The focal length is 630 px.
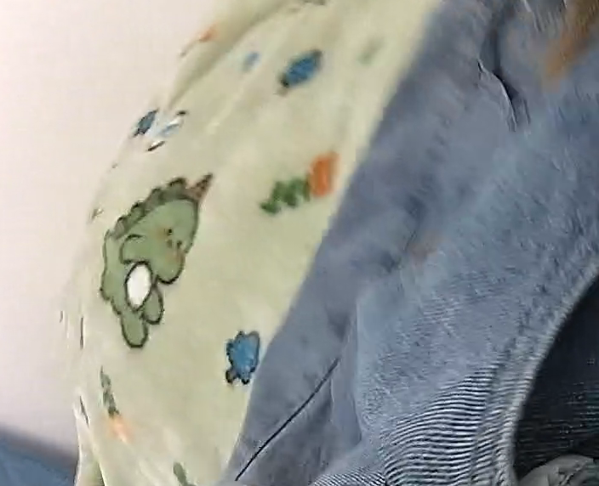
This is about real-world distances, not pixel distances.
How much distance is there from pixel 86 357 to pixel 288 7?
1.830 feet

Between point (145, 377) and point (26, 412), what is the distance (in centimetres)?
74.6

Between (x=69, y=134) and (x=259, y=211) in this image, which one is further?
(x=69, y=134)

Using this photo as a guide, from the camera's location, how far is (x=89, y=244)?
81.5 cm

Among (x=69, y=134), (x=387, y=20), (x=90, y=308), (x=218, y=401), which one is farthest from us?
(x=69, y=134)

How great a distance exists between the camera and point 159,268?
0.65 metres

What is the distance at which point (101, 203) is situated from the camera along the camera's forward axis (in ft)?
2.75

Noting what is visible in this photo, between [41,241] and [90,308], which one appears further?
[41,241]

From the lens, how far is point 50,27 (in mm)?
1068

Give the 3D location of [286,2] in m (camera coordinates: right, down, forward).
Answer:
(-0.033, -0.368, 0.931)

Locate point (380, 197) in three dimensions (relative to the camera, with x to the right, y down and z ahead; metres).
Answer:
(0.049, -0.028, 0.384)

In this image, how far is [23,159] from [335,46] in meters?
0.75

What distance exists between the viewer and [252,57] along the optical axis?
29.33 inches

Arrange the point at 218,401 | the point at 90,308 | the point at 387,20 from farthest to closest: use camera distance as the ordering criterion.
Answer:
the point at 90,308, the point at 218,401, the point at 387,20

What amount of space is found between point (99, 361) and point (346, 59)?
1.432ft

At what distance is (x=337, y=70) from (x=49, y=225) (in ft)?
2.58

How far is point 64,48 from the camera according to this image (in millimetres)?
1081

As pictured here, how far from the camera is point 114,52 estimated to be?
1.10 meters

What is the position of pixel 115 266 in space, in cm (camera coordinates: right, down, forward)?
(-21.4, 2.3, 71.6)

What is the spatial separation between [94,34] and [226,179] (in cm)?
64.7

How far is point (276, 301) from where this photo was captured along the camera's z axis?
1.743ft

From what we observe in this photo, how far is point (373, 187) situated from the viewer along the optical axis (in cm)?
38.8
